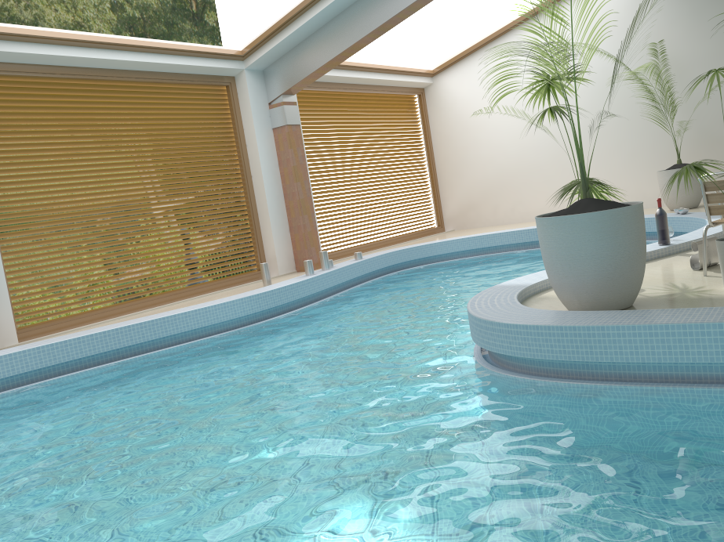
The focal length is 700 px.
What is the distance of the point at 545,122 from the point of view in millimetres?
12978

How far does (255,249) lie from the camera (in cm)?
1031

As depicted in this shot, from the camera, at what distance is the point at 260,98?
1020 centimetres

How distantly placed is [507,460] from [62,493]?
2.16 meters

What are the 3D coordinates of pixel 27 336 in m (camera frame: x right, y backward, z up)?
(-3.62, -7.46, -0.71)

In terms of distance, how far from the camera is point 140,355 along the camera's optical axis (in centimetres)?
690

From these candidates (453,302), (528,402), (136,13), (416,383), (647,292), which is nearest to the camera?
(528,402)

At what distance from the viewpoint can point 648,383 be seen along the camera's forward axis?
3.67 m

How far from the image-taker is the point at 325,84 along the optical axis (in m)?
11.8

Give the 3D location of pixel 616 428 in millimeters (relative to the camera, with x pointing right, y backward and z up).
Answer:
(1145, -3155, -706)

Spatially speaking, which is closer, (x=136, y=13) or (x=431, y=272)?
(x=431, y=272)

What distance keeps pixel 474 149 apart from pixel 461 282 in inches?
237

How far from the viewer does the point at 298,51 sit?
983cm

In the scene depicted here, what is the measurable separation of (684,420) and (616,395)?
493 mm

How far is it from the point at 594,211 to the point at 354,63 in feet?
27.8

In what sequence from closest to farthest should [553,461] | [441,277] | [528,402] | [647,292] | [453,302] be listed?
1. [553,461]
2. [528,402]
3. [647,292]
4. [453,302]
5. [441,277]

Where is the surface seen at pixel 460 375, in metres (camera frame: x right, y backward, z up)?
(0.62, -4.41, -0.66)

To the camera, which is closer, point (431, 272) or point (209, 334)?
point (209, 334)

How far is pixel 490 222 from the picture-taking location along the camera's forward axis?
1400 cm

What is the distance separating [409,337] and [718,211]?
2502mm

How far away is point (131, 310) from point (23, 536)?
575 centimetres

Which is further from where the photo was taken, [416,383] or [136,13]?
[136,13]

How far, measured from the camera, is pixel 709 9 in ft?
36.4
